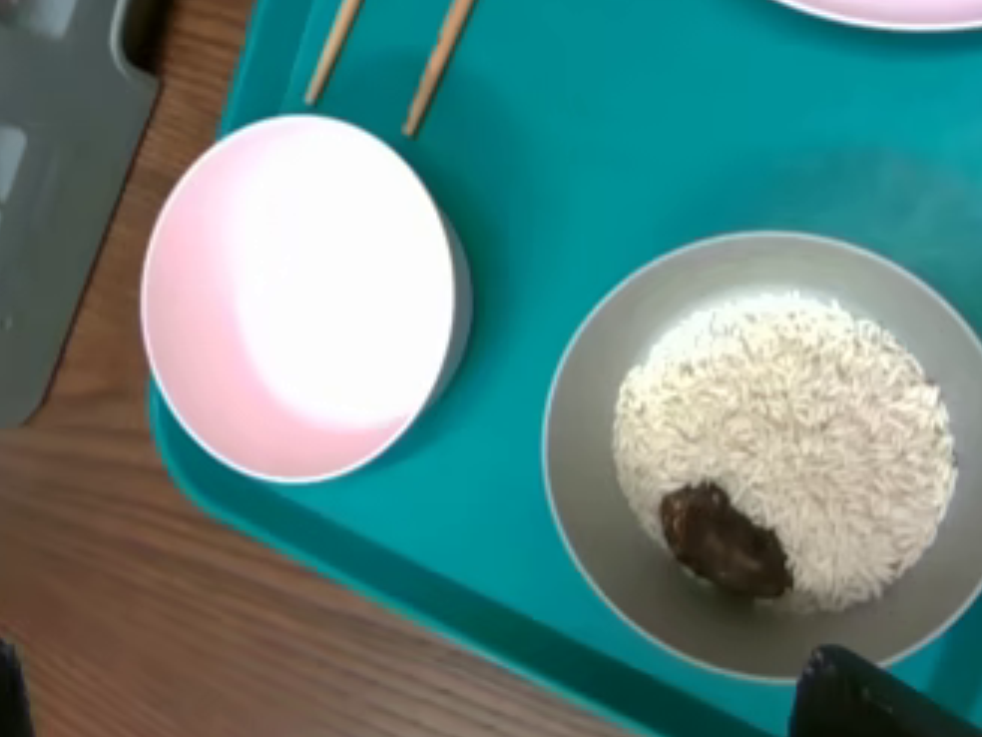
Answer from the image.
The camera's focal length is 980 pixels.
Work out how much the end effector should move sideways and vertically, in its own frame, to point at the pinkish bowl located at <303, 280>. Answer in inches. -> left: 1.5, down: 2.2
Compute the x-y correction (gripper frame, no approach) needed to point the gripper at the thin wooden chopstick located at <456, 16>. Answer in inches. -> right: 0.6, up: 1.3
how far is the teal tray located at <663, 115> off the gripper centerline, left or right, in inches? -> right: 3.2
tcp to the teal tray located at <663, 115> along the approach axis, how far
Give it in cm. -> 24.3
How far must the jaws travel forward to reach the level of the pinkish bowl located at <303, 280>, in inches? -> 10.3
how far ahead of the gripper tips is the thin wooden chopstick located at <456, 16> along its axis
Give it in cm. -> 28.1
